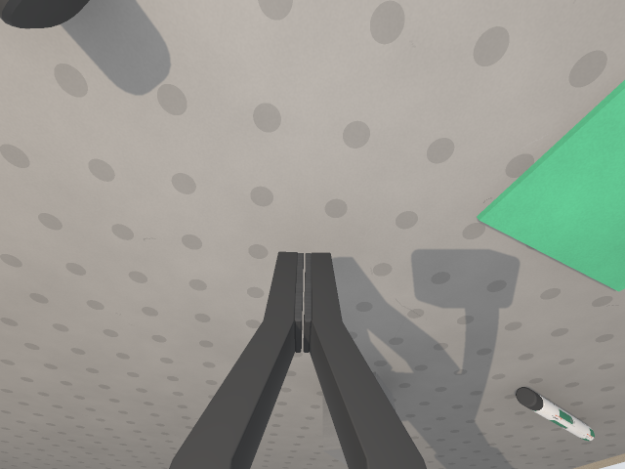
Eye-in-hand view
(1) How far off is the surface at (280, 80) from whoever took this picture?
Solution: 0.082 meters
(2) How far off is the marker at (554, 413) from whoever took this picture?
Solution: 0.212 meters
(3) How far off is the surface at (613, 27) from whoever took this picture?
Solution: 0.073 meters
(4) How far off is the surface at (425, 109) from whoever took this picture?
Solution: 0.087 meters
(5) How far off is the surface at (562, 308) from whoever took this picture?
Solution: 0.148 meters
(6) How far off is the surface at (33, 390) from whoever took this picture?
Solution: 0.238 meters
